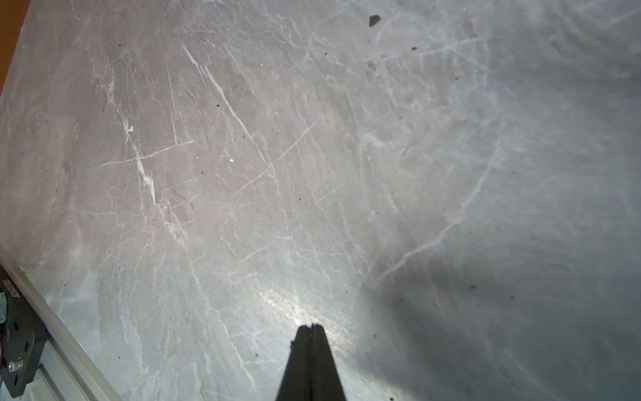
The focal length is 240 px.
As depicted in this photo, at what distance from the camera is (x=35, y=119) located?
318 mm

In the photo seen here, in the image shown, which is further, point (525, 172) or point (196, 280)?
point (196, 280)

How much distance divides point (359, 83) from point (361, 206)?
70mm

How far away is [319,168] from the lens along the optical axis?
150mm

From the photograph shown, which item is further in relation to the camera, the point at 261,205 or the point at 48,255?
the point at 48,255

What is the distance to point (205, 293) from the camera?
0.17 m

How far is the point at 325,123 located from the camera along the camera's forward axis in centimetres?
15.3

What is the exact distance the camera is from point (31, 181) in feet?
0.98

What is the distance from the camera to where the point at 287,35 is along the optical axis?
17.3 cm

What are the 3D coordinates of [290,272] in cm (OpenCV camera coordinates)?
(-1.9, 4.2, 14.9)

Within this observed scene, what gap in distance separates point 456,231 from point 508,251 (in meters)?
0.02

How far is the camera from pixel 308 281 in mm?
144

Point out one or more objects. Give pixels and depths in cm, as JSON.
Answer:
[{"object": "veined grey tabletop", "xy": [235, 140], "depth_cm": 17.8}]

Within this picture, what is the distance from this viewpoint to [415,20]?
14.0 cm

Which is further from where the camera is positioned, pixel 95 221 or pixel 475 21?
pixel 95 221

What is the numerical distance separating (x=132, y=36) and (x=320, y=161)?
26.7cm

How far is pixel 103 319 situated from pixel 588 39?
0.37 m

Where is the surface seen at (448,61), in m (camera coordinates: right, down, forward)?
(0.068, -0.069, 0.131)
